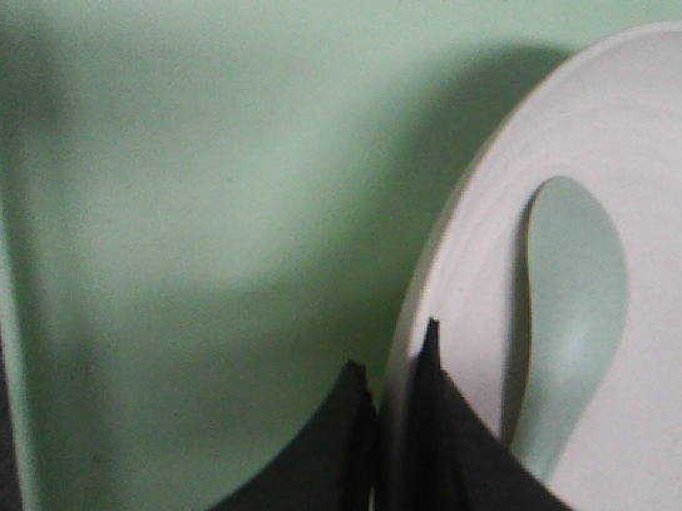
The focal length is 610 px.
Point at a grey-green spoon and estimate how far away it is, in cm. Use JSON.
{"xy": [577, 259], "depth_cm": 18.6}
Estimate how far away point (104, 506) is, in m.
0.134
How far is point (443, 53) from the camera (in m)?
0.198
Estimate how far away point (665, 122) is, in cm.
20.0
